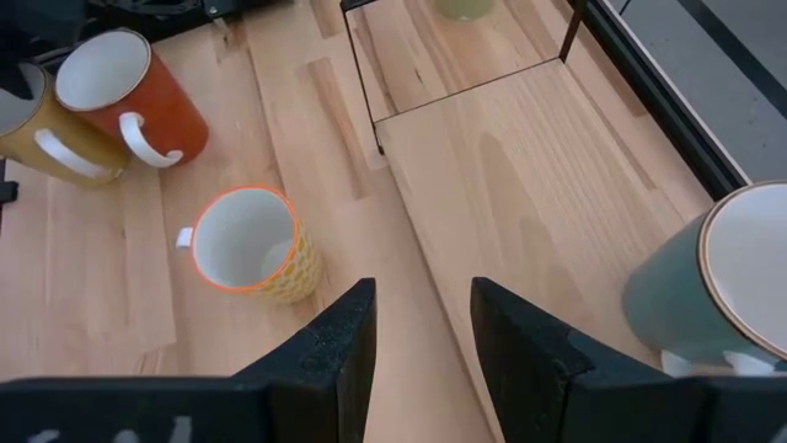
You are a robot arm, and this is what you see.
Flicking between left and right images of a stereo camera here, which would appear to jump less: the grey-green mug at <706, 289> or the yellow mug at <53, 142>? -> The yellow mug
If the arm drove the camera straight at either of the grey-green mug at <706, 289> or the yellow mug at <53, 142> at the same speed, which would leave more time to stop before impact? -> The yellow mug
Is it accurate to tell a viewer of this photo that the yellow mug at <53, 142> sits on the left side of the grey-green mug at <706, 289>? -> Yes
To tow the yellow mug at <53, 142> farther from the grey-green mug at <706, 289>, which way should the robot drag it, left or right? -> Left
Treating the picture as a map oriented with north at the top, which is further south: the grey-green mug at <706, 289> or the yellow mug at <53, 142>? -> The grey-green mug
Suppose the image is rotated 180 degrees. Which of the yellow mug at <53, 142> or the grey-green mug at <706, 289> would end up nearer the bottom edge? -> The yellow mug
